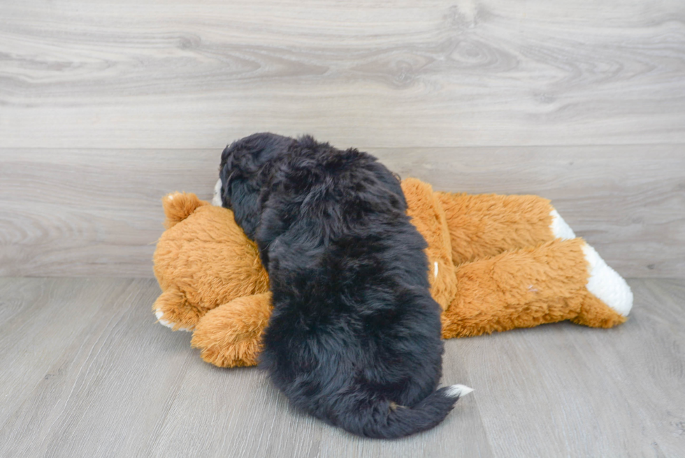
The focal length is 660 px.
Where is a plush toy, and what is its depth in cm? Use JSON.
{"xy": [460, 252], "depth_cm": 82.3}
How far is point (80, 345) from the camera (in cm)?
77.6
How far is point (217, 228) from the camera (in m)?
0.755
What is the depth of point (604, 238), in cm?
89.0
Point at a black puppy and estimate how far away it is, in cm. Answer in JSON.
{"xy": [341, 284], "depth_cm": 64.1}
